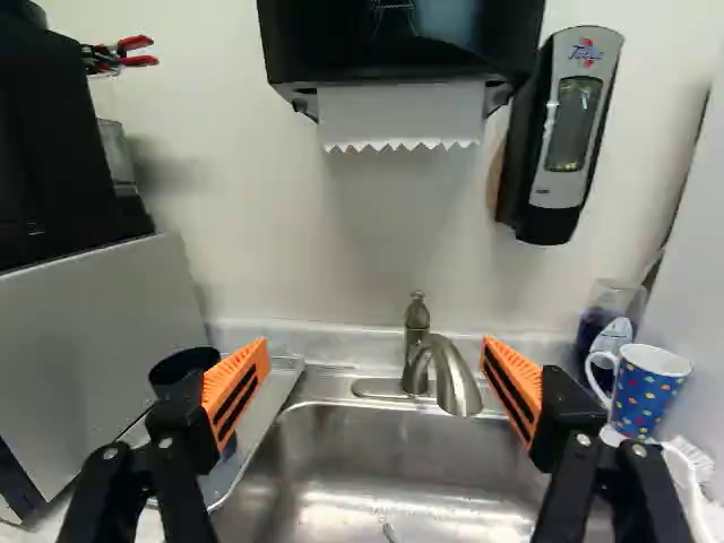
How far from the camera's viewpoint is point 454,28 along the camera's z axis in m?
0.259

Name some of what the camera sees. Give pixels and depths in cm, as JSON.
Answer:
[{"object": "tray", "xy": [259, 424], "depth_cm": 47.9}, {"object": "sink", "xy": [453, 477], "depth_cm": 52.3}, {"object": "faucet", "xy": [455, 381], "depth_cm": 31.1}, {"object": "blue dotted mug", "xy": [647, 390], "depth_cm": 40.3}]

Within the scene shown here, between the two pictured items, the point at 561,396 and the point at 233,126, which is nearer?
the point at 561,396

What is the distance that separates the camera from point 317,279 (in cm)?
61.2

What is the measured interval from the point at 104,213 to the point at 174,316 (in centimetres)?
21.0

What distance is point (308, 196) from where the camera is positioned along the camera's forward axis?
54.9cm

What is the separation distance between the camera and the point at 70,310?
0.347 m

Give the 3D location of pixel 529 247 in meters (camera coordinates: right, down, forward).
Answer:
(0.315, -0.072, 0.535)

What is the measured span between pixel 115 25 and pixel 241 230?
1.412 ft

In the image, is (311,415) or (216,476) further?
(311,415)

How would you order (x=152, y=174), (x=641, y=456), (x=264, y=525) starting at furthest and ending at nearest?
(x=152, y=174), (x=264, y=525), (x=641, y=456)

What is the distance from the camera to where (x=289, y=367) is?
2.043 feet

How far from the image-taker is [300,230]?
0.575 m

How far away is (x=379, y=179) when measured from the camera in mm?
524

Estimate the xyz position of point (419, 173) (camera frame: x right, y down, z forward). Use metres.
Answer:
(0.090, -0.208, 0.512)

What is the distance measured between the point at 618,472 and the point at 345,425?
50.4 cm

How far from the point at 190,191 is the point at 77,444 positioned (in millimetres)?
470

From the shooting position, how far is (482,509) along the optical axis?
1.677 feet
